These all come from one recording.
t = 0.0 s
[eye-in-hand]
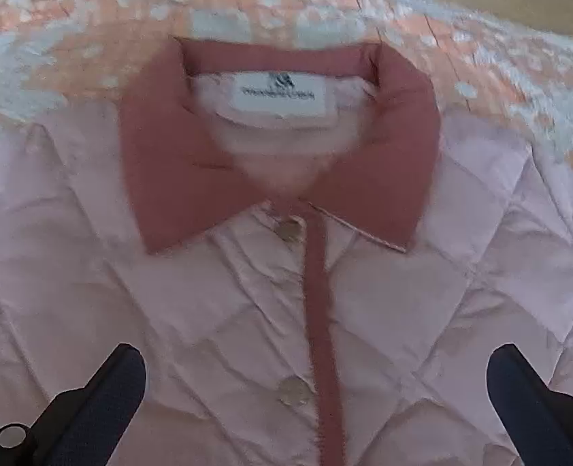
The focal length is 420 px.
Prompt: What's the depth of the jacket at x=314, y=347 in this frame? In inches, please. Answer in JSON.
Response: {"result_in": 8.3}

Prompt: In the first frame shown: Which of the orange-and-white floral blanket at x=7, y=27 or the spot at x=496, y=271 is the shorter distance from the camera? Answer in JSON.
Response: {"result": "spot at x=496, y=271"}

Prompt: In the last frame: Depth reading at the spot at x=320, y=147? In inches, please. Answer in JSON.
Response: {"result_in": 11.3}

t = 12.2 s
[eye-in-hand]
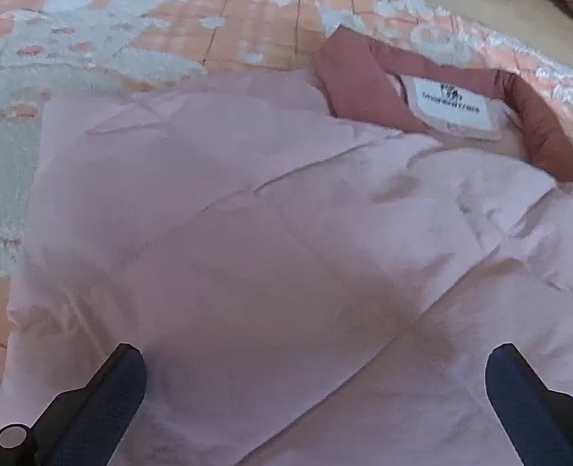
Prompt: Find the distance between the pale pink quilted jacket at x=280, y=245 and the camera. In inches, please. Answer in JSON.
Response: {"result_in": 5.9}

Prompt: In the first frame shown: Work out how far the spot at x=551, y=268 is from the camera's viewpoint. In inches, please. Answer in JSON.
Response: {"result_in": 9.0}

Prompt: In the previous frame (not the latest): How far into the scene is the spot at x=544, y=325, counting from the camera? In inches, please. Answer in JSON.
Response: {"result_in": 8.3}

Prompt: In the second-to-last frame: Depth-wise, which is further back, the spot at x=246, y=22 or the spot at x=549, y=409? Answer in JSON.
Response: {"result": "spot at x=246, y=22"}

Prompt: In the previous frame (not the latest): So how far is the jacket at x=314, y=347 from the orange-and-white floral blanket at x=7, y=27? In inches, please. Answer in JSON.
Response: {"result_in": 21.3}

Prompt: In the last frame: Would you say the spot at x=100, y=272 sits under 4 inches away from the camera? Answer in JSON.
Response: {"result": false}

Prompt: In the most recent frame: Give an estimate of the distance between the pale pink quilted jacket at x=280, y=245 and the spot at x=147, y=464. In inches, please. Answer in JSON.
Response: {"result_in": 3.4}

